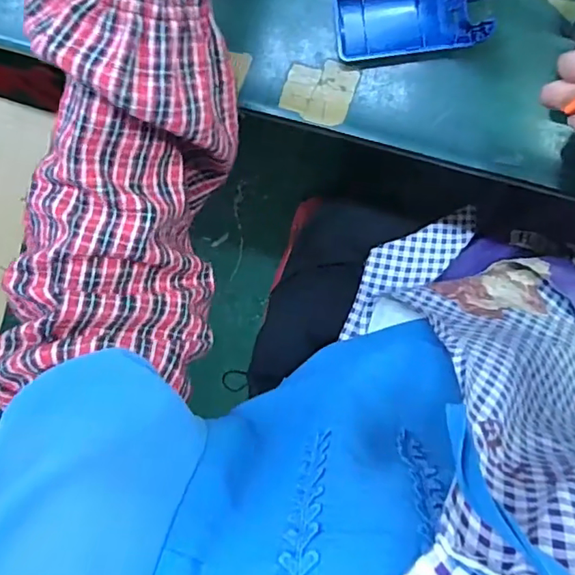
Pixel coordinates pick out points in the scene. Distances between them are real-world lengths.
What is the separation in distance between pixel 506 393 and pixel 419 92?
7.22 inches

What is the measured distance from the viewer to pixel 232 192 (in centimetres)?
104.3

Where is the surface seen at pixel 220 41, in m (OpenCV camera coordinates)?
(-0.033, -0.123, 0.246)

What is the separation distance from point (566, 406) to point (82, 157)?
0.34m

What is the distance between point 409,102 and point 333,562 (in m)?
0.25

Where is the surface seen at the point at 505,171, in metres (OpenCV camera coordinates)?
(0.135, -0.074, 0.321)

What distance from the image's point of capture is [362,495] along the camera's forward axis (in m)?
0.23

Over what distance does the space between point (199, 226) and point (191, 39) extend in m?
0.83

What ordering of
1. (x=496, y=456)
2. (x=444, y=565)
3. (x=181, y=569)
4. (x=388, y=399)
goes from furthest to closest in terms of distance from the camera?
(x=388, y=399)
(x=496, y=456)
(x=181, y=569)
(x=444, y=565)

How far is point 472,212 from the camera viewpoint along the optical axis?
46.9 cm

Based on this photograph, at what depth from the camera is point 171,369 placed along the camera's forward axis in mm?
276

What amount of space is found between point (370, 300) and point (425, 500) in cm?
23.1

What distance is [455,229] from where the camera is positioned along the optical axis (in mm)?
466

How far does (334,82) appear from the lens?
319mm

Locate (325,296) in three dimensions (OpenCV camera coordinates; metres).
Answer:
(0.033, 0.004, 0.475)

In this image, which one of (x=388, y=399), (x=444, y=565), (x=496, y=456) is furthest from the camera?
(x=388, y=399)

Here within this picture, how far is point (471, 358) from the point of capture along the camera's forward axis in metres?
0.31

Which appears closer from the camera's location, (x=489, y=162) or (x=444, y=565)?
(x=444, y=565)

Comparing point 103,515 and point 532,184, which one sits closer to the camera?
point 103,515

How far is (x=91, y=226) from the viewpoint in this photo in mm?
262

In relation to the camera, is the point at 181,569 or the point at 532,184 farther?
the point at 532,184

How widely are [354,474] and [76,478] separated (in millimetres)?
111

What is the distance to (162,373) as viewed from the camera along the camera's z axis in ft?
0.89
